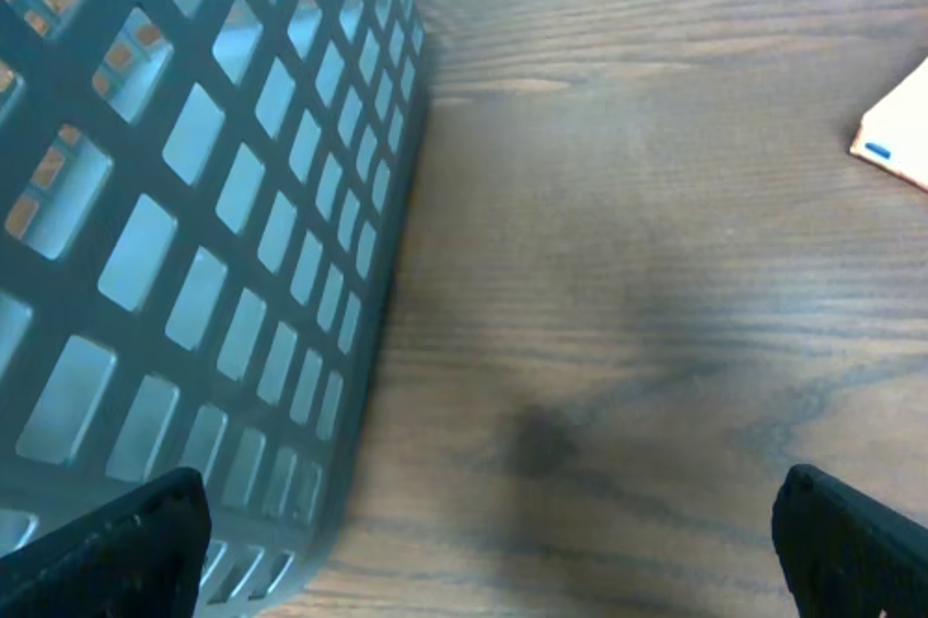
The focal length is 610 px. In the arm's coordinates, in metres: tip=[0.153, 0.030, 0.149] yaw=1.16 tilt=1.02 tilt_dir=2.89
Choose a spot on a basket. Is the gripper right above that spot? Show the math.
Basket: at (158, 110)
Spot straight below the gripper: (587, 584)
Gap right in the image ~ -0.073 m
Gap up in the image ~ 0.084 m
Image right, in the arm's axes = (cos(yaw), sin(yaw)) = (cos(1.16), sin(1.16)) = (0.399, 0.917)
Image up, in the arm's axes = (-sin(yaw), cos(yaw)) = (-0.917, 0.399)
Move = gap right * image right + gap up * image up = -0.073 * (0.399, 0.917) + 0.084 * (-0.917, 0.399) = (-0.106, -0.033) m
New position = tip + move = (0.153, 0.030) + (-0.106, -0.033) = (0.047, -0.003) m
Length of the move = sqrt((-0.106)**2 + (-0.033)**2) = 0.111 m
Lined up (within 0.02 m)? 0.111 >= 0.02, so no
